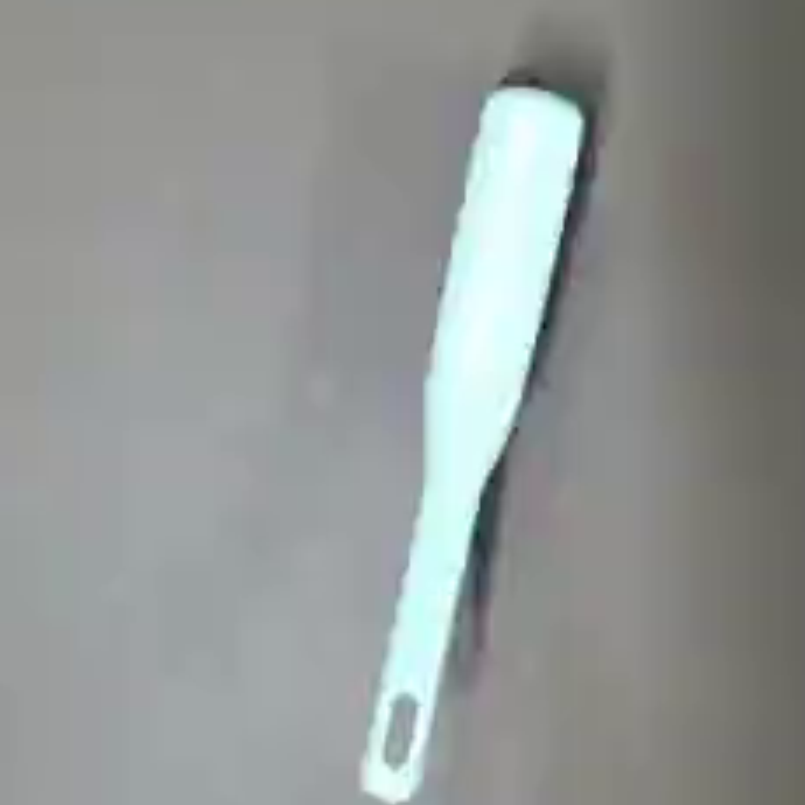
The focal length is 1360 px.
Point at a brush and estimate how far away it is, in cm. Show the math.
Location: (470, 407)
Edges: (392, 803), (544, 84)
Apparent size = sqrt((544 - 392)**2 + (803 - 84)**2) = 735 px
Real size ~ 29.7 cm
Distance from the camera = focal length * real size / apparent size = 1360 * 29.7 / 735 = 55.0 cm
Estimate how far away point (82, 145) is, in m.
0.556
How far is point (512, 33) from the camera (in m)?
0.545
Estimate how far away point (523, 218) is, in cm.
52.0
